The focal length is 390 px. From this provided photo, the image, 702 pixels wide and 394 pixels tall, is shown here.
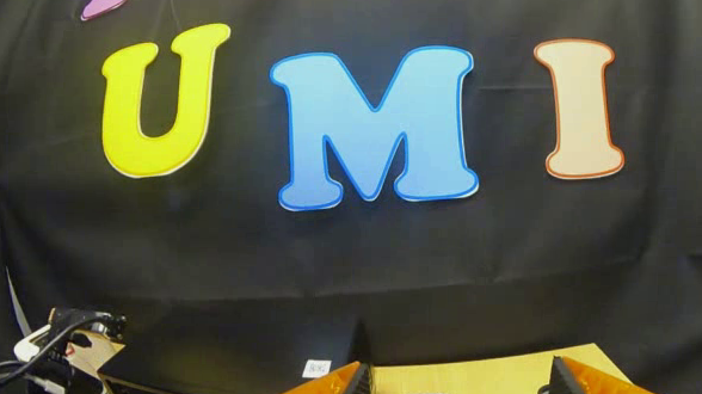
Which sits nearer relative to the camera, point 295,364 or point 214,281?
point 295,364

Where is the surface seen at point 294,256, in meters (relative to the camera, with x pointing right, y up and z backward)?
(-0.105, -0.118, -0.674)

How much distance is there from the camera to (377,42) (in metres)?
0.609

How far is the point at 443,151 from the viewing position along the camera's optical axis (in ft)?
2.039

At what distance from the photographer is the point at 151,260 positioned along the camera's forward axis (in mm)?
708

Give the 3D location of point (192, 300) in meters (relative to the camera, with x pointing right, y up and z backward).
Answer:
(-0.332, -0.225, -0.702)

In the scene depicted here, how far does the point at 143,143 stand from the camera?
66.7 cm

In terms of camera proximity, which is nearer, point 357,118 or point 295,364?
point 295,364

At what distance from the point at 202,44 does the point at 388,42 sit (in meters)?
0.354

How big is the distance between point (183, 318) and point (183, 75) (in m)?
0.479

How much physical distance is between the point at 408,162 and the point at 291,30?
34.6 centimetres

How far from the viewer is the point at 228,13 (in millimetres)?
628

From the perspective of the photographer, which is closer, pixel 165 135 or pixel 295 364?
pixel 295 364

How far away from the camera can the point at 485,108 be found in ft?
1.976

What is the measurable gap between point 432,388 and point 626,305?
0.433m

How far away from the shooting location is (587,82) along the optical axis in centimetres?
56.5

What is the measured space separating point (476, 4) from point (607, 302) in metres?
0.700

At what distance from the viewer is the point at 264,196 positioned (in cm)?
66.7

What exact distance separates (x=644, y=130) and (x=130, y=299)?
3.730 ft

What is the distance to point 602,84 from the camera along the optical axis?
0.560 m

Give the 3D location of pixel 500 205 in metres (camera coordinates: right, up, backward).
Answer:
(0.256, -0.017, -0.618)
